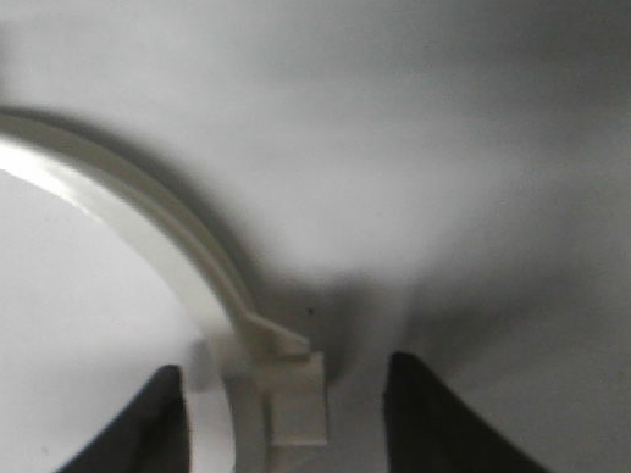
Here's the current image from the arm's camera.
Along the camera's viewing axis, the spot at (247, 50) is 11.4 cm out.
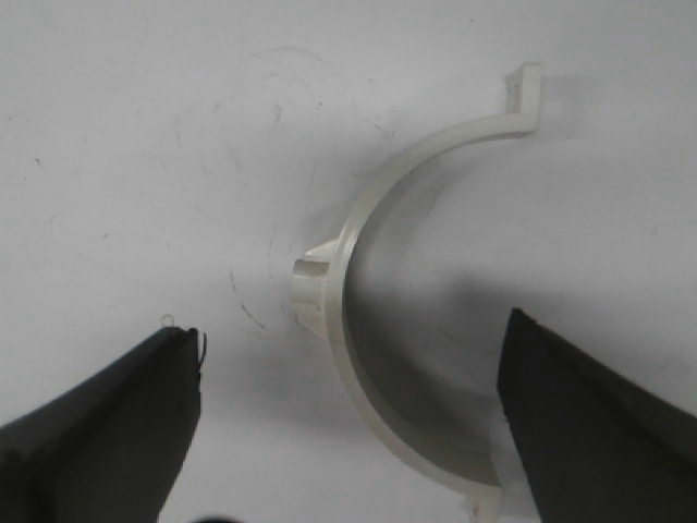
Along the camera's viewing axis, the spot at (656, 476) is 6.9 cm out.
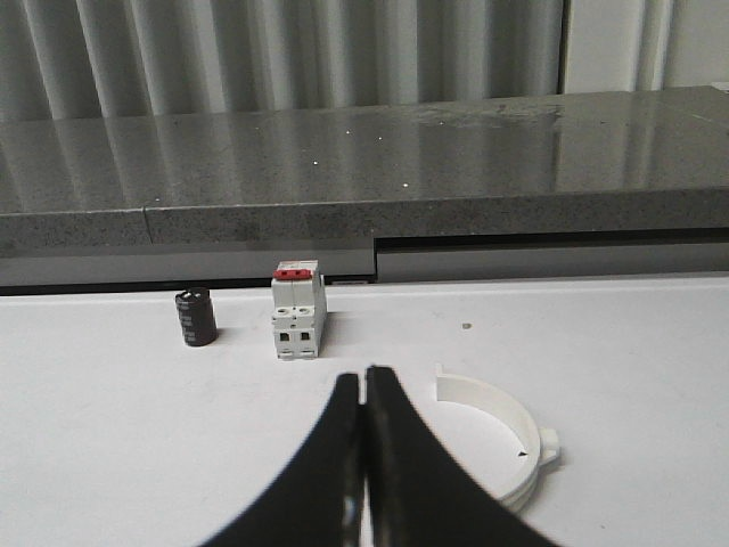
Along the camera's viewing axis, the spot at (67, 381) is 47.1 cm out.
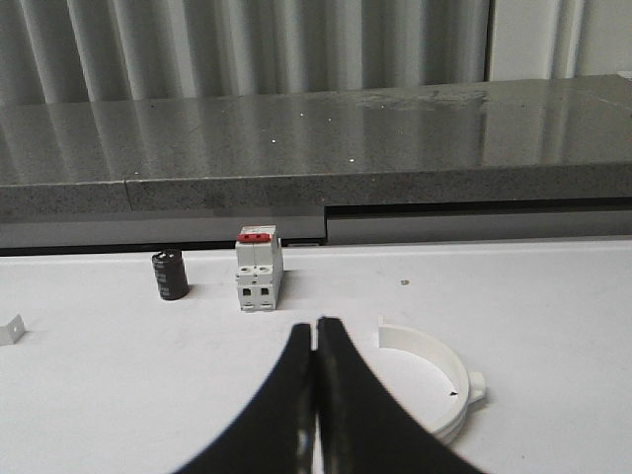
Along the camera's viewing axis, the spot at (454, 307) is 46.5 cm out.
